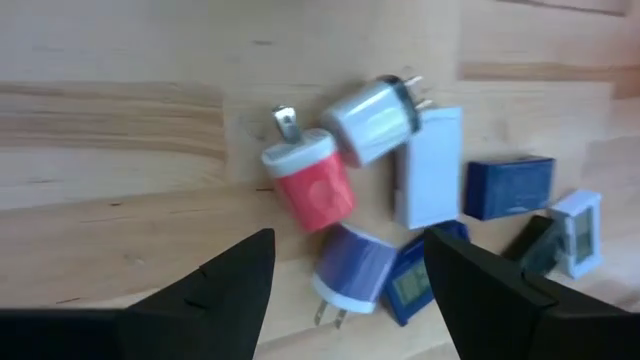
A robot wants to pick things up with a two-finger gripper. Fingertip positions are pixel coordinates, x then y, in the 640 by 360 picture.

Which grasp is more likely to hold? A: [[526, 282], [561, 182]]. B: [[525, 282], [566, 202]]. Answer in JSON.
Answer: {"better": "A", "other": "finger_hits_object"}

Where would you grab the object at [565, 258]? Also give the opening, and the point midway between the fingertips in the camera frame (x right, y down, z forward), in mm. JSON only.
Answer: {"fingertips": [[557, 283], [558, 193]], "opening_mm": 81, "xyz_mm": [182, 45, 248]}

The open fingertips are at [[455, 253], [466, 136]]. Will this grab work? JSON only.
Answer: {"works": false, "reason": "slips"}

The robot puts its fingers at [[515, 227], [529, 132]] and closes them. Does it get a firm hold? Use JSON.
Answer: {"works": true}

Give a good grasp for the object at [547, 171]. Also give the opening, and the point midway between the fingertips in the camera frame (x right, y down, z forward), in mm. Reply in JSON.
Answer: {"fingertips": [[497, 225], [508, 141]], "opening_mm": 56, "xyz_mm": [116, 1, 208]}

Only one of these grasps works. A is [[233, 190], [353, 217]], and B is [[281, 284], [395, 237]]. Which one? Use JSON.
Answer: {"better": "B", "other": "finger_hits_object"}

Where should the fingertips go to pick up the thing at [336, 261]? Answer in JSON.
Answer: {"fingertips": [[316, 307], [373, 206]]}

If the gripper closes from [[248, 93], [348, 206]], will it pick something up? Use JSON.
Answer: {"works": true}

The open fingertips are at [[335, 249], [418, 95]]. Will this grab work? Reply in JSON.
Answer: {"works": false, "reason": "slips"}

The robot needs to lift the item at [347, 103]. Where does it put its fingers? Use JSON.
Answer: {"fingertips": [[284, 229], [371, 59]]}

